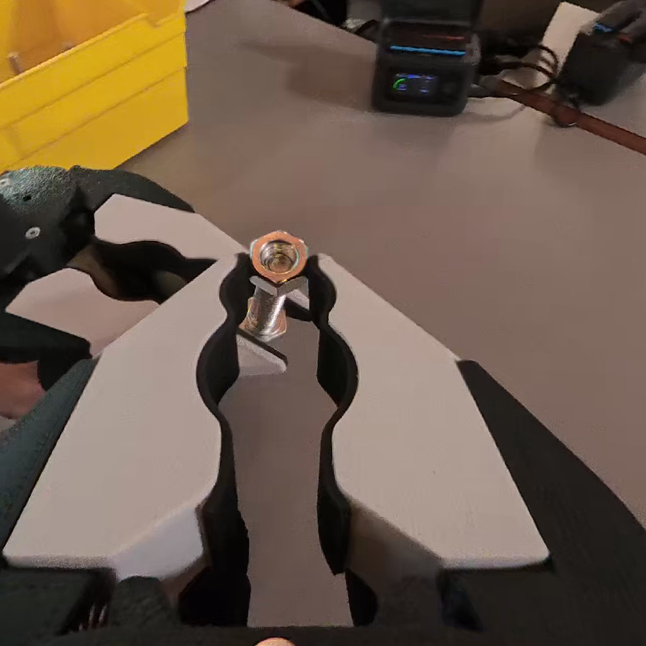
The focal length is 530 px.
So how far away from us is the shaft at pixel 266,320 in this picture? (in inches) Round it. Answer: approx. 7 in
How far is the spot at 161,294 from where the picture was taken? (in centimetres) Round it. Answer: approx. 22 cm
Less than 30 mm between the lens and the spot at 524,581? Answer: nope
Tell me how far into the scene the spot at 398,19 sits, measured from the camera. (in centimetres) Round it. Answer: approx. 42 cm
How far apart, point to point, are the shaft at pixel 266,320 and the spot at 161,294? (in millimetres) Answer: approx. 73 mm
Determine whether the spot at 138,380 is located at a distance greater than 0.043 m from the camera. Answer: yep
